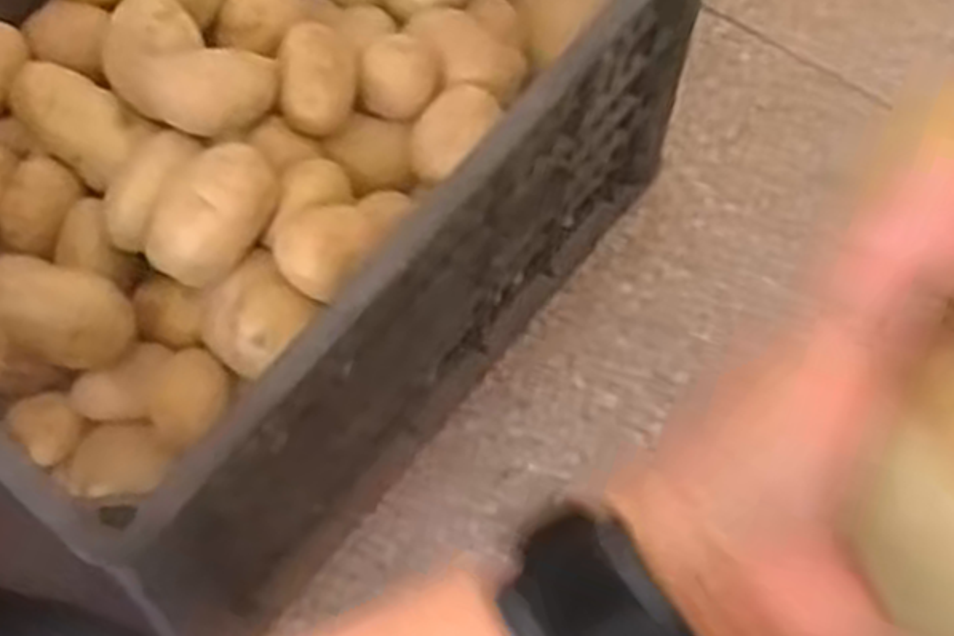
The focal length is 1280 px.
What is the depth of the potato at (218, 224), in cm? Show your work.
Opposite edges: (256, 147), (168, 277)
Real size ≈ 7.7 cm
Size in pixels = √((256 − 168)² + (277 − 147)²) = 157 px
Depth = focal length × real size / size in pixels = 1280 × 7.7 / 157 = 62.8 cm
